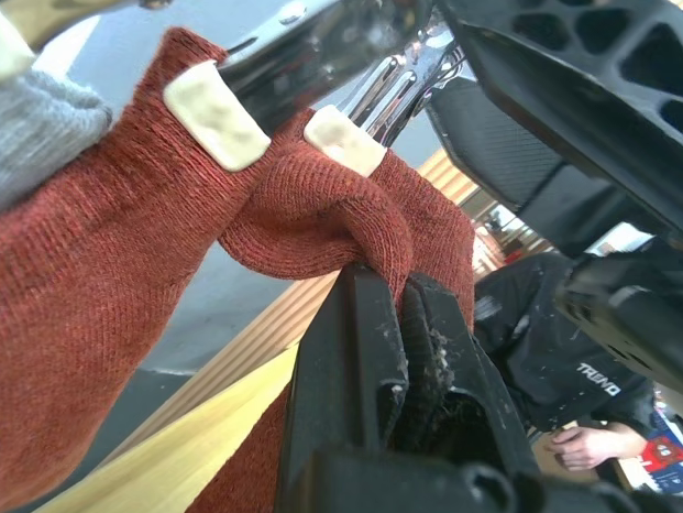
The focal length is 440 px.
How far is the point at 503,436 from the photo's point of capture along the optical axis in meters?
0.059

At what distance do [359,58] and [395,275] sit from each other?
51 millimetres

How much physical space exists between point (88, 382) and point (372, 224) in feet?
0.244

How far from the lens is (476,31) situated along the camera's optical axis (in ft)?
0.244

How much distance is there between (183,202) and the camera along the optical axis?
94mm

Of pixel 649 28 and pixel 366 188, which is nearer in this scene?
pixel 649 28

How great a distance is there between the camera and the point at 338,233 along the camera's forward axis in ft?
0.306

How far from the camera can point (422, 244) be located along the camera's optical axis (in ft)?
0.356

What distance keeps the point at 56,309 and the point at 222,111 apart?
53 millimetres

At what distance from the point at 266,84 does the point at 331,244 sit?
0.120 ft

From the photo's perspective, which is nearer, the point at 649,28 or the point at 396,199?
the point at 649,28

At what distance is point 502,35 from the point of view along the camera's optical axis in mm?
72

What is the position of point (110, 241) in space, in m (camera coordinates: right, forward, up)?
(-0.049, 0.091, 0.003)

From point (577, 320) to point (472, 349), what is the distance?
59 millimetres

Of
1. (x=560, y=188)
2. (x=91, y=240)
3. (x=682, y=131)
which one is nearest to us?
(x=682, y=131)

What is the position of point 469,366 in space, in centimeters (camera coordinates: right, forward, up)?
(2.0, 6.6, -1.7)

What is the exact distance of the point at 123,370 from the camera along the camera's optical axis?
0.337ft

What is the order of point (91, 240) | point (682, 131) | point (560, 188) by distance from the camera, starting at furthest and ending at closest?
point (560, 188) → point (91, 240) → point (682, 131)

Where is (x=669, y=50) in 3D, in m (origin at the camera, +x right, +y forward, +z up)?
(0.050, 0.065, 0.032)

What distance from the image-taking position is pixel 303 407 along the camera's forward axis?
60 mm

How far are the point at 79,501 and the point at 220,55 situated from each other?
217mm

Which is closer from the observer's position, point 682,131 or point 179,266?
point 682,131

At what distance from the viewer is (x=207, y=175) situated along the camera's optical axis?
9.5cm
